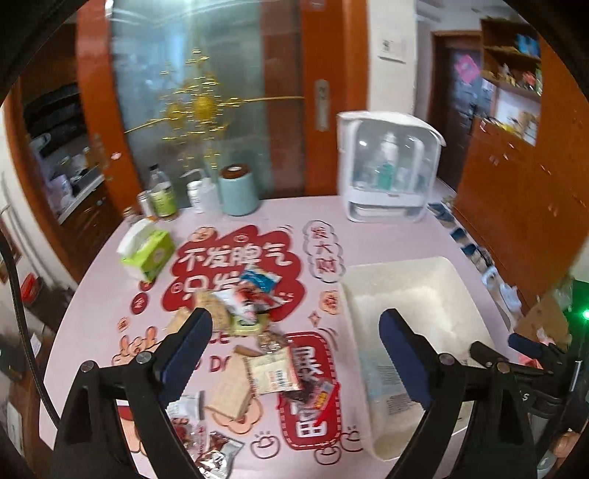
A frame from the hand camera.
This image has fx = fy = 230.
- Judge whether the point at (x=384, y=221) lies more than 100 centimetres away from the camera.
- No.
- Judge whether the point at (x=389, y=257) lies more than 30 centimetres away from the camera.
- Yes.
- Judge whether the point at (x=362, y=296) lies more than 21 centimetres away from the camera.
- Yes.
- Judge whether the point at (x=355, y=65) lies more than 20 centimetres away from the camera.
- Yes.
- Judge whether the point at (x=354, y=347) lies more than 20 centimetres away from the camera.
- Yes.
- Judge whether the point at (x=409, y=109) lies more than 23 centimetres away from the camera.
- Yes.
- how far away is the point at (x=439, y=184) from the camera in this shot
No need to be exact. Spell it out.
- Two hundred forty-three centimetres.
